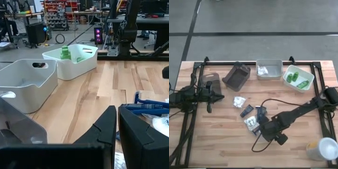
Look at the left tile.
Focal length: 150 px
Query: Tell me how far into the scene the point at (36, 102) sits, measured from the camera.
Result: 410 millimetres.
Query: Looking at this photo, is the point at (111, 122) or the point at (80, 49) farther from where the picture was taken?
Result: The point at (80, 49).
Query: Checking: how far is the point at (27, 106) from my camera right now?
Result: 401 millimetres.
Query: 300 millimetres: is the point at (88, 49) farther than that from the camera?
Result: Yes.
